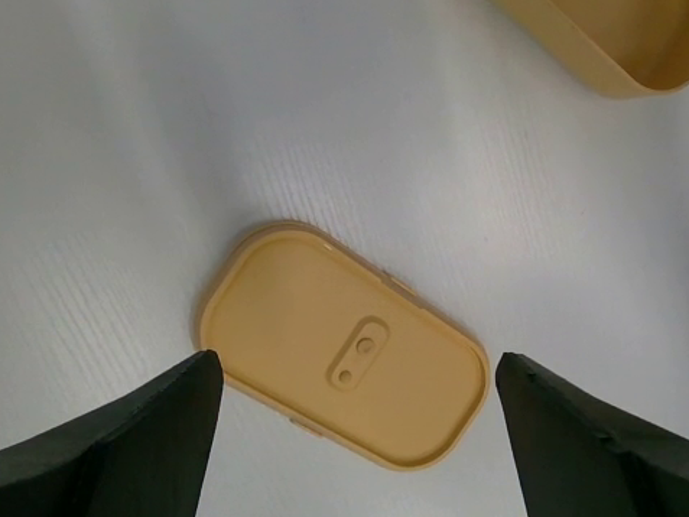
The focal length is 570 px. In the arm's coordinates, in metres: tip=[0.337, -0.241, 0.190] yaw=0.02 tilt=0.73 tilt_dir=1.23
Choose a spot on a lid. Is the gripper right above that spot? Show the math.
Lid: at (343, 366)
Where the gripper would land: (271, 273)
Error right in the image ≈ 0.041 m
Error up in the image ≈ -0.056 m
Image right, in the arm's axes = (cos(yaw), sin(yaw)) = (cos(0.02), sin(0.02)) = (1.000, 0.020)
Image up, in the arm's axes = (-sin(yaw), cos(yaw)) = (-0.020, 1.000)
Move = error right · image right + error up · image up = 0.041 · (1.000, 0.020) + (-0.056) · (-0.020, 1.000) = (0.042, -0.055) m
Target = tip + move = (0.337, -0.241) + (0.042, -0.055) = (0.379, -0.296) m
Length of the move = √(0.042² + (-0.055)²) = 0.069 m
Lined up (within 0.02 m)? 0.069 ≥ 0.02, so no
